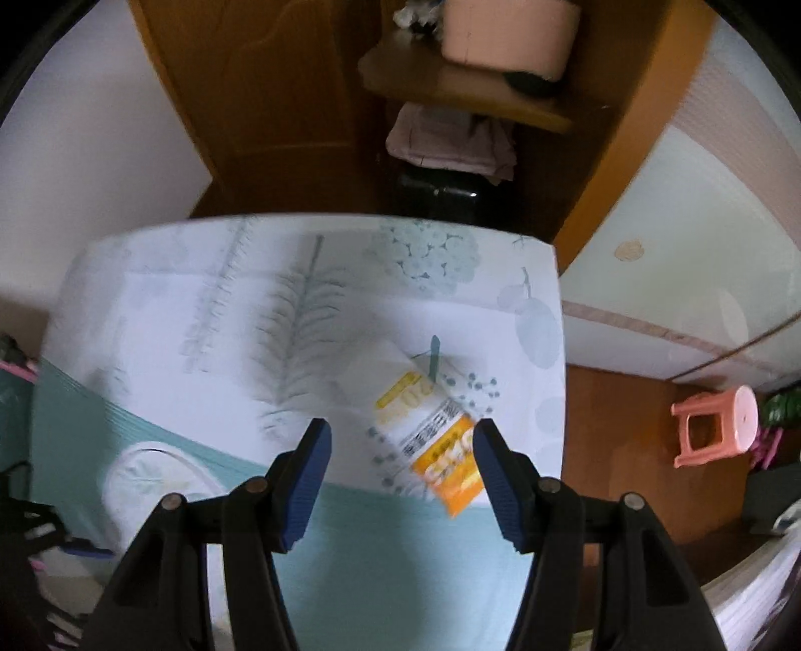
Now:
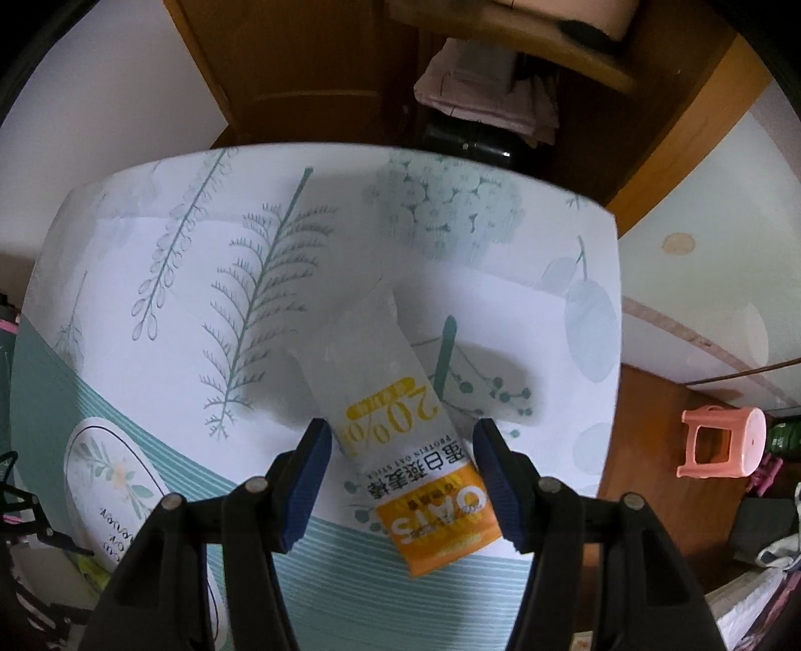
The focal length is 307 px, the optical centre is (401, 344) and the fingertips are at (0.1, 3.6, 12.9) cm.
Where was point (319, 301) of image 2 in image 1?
[343, 334]
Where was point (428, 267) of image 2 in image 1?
[416, 304]
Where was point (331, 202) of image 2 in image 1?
[342, 262]
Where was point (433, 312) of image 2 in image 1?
[422, 334]
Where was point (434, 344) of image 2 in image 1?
[425, 355]
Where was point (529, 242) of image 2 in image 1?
[486, 277]
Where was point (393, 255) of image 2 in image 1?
[390, 297]
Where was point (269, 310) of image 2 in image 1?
[305, 343]
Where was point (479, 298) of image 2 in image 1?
[453, 321]
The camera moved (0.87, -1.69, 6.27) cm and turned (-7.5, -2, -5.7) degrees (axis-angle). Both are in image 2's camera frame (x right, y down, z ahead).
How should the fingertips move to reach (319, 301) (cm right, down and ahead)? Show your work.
Match in image 1: (343, 334)
Lens distortion: small
Corrected for the turn = (343, 334) rotated by (7.5, 2, 5.7) degrees = (357, 288)
Parallax in x = 357 - 319 = 38 px
Pixels from centre = 357 - 401 = -44 px
Depth = (focal length · move right - pixels from centre · move ahead) / parallax = (307 · 0.87 - (-44) · 6.27) / 38 = (267.09 - (-275.88)) / 38 = 542.97 / 38 = 14.3 cm
Right of the camera = (x - centre x) · depth / focal length = (319 - 401) · 14.3 / 307 = -3.8 cm
Down from the camera = (y - centre y) · depth / focal length = (301 - 344) · 14.3 / 307 = -2.0 cm
From the fingertips = (right, down, depth) - fingertips = (-3.8, -2.0, 14.3) - (0.1, 3.6, 12.9) = (-3.9, -5.6, 1.4) cm
Is that point where the fingertips would close? no
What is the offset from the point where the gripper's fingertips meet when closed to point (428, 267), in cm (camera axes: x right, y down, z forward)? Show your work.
Match in image 1: (416, 304)
Lens distortion: small
Corrected for the turn = (416, 304) rotated by (7.5, 2, 5.7) degrees = (433, 264)
Parallax in x = 433 - 428 = 5 px, too small to triangulate
Depth ≈ 14.2 cm
Right of the camera = (x - centre x) · depth / focal length = (428 - 401) · 14.2 / 307 = 1.2 cm
Down from the camera = (y - centre y) · depth / focal length = (267 - 344) · 14.2 / 307 = -3.6 cm
From the fingertips = (right, down, depth) - fingertips = (1.2, -3.6, 14.2) - (0.1, 3.6, 12.9) = (1.1, -7.2, 1.3) cm
Is that point where the fingertips would close? no
